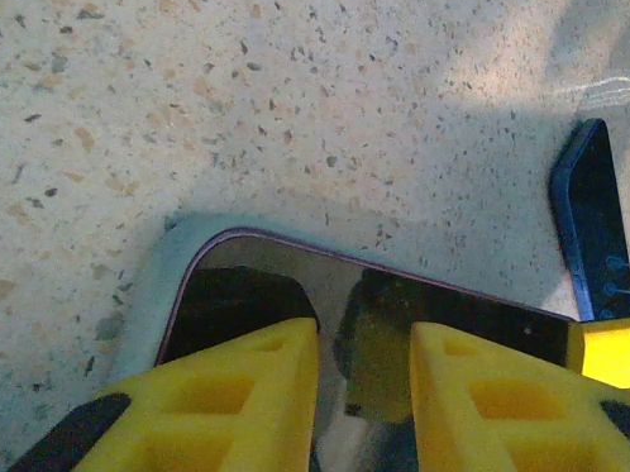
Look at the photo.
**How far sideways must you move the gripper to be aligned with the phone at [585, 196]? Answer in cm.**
11.1 to the right

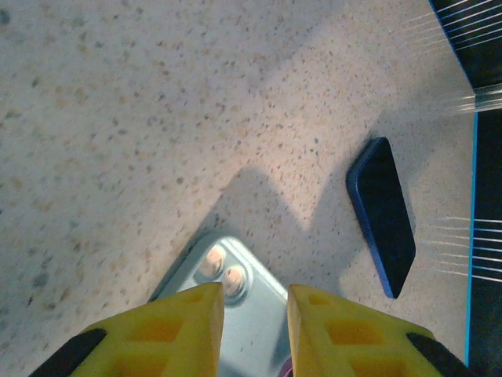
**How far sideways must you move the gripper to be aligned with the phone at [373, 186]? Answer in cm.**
9.7 to the right

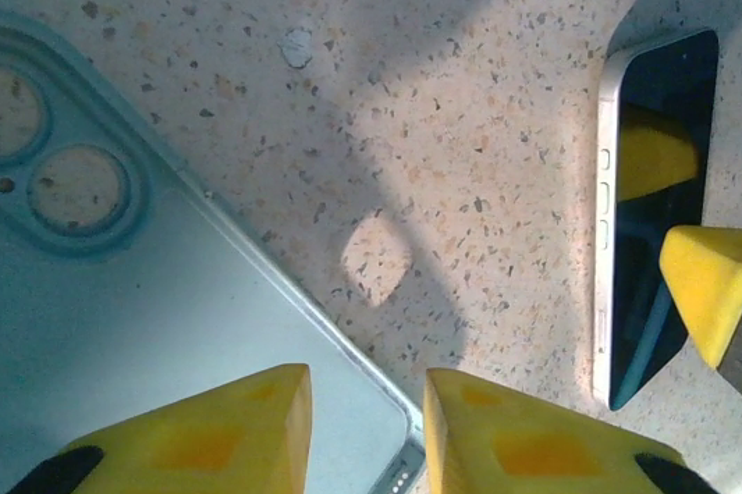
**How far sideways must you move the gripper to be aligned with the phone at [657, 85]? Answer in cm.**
10.1 to the right

